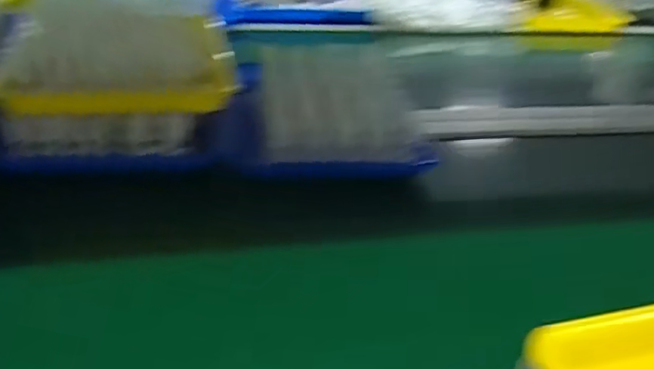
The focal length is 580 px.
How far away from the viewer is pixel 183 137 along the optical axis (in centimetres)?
65.8

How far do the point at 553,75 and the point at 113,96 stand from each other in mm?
1148

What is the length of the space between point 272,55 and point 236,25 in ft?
1.025

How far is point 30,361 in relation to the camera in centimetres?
64.2

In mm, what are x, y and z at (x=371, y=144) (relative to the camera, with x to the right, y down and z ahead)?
(51, -45, 662)

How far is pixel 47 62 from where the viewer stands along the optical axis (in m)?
0.571

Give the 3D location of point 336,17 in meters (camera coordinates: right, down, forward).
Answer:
(0.019, -0.336, 1.161)

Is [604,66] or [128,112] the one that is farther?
[604,66]

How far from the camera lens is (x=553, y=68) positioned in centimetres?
142.2

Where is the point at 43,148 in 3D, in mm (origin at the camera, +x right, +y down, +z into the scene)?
(-304, -38, 621)

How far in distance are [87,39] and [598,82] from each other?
3.846 feet

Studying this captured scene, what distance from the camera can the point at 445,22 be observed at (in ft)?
3.786

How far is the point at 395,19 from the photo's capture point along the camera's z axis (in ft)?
3.829

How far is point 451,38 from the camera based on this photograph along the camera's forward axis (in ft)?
3.862

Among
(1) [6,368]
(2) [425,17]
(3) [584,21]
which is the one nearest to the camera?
(1) [6,368]

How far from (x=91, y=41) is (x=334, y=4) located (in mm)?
697

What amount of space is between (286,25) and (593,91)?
2.518ft

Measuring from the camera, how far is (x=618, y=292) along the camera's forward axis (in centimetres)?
61.1

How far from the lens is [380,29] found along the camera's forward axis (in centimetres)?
116.8

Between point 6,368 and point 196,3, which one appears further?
point 196,3

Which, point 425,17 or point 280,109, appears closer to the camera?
point 280,109

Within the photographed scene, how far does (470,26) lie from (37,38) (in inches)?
32.33

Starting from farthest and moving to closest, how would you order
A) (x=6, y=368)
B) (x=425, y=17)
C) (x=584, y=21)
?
(x=584, y=21), (x=425, y=17), (x=6, y=368)
